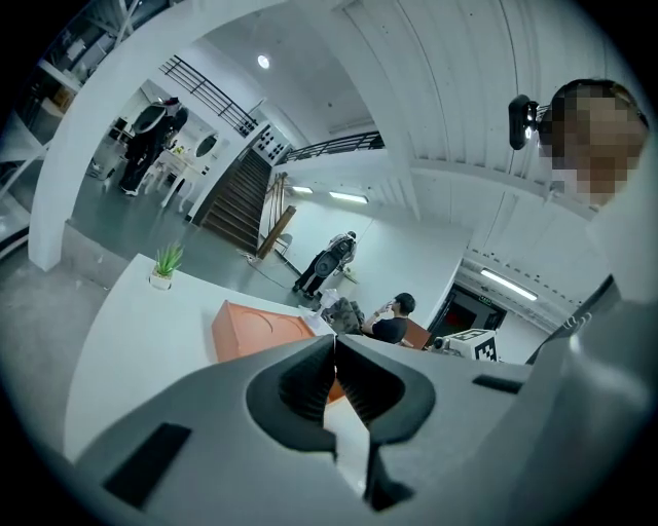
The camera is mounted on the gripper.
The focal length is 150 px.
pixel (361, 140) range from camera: 2.92 m
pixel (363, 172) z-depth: 2.58 m
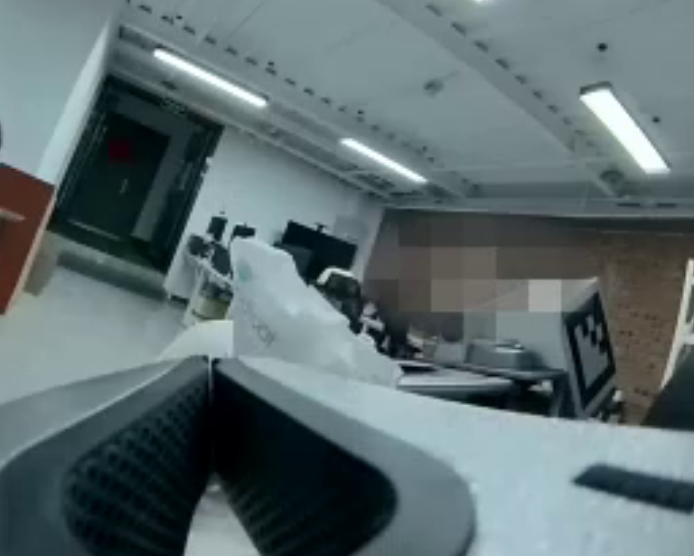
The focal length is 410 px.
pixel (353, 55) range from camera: 3.12 m
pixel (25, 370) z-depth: 1.82 m
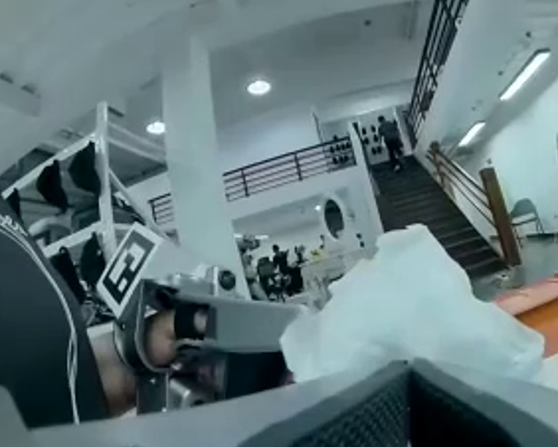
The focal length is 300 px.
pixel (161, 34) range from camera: 1.93 m
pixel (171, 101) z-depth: 1.82 m
